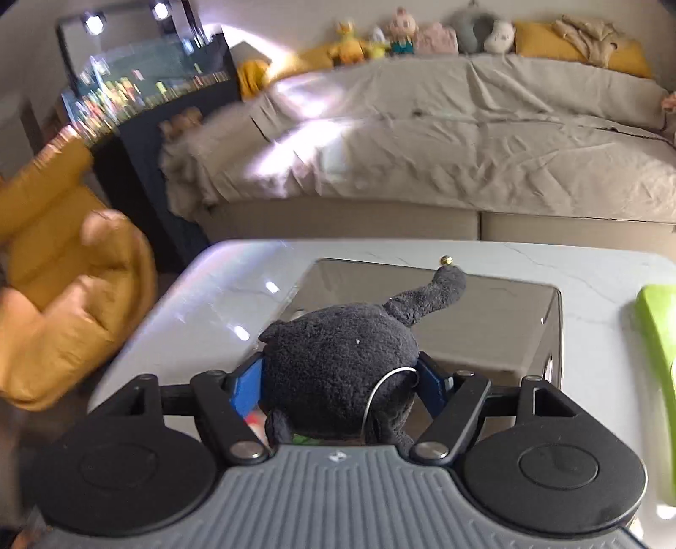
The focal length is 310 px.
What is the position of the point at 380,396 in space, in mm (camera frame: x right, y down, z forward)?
(15, 41, 110)

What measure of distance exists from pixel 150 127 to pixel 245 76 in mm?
728

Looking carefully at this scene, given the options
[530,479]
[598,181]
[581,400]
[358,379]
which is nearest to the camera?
[530,479]

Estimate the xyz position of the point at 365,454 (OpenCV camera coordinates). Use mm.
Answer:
(6, 35, 57)

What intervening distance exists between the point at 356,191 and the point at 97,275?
85.7 centimetres

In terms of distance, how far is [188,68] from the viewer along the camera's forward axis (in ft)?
4.377

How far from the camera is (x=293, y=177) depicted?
3.489ft

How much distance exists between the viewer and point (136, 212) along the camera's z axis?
50.57 inches

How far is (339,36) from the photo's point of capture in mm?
1293

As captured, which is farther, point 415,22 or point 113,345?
point 415,22

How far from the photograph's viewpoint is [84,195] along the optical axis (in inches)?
37.12

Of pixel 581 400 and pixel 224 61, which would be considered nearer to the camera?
pixel 581 400

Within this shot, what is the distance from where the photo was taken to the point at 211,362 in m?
0.491

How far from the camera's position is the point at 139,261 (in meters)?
0.770

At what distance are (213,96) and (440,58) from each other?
3.956 feet

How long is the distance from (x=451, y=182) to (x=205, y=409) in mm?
937

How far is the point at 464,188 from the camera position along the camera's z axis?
0.858 m

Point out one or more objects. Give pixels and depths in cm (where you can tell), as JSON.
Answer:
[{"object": "yellow chair", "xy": [64, 275]}, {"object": "green tray", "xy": [659, 359]}, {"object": "clear grey box", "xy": [486, 321]}, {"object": "dark grey plush toy", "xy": [338, 359], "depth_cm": 11.5}, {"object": "covered sofa", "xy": [423, 148], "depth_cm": 90.5}]
